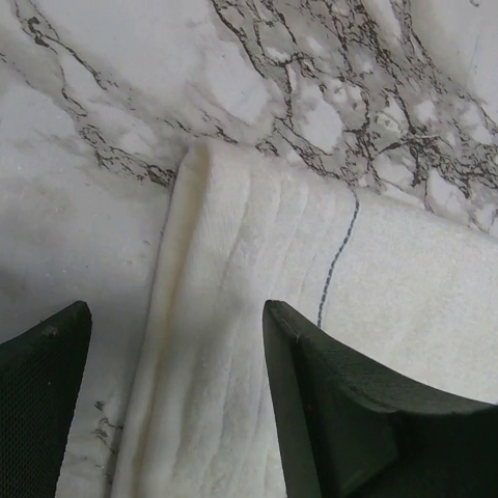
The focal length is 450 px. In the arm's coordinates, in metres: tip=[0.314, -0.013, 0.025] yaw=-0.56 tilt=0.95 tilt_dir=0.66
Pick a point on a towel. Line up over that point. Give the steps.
Towel: pixel (491, 324)
Going straight down, the gripper lands at: (159, 305)
Offset right in the image ≈ 0.195 m
Offset up in the image ≈ -0.021 m
Image right, in the arm's axes = (cos(yaw), sin(yaw)) = (cos(-0.56), sin(-0.56)) = (0.847, -0.531)
Image up, in the arm's axes = (-sin(yaw), cos(yaw)) = (0.531, 0.847)
Move = offset right · image right + offset up · image up = 0.195 · (0.847, -0.531) + (-0.021) · (0.531, 0.847) = (0.154, -0.121) m
New position = tip + move = (0.314, -0.013) + (0.154, -0.121) = (0.468, -0.134) m
Distance to move = √(0.154² + (-0.121)²) = 0.196 m
Lined up to begin with (within 0.02 m)? 0.196 ≥ 0.02, so no
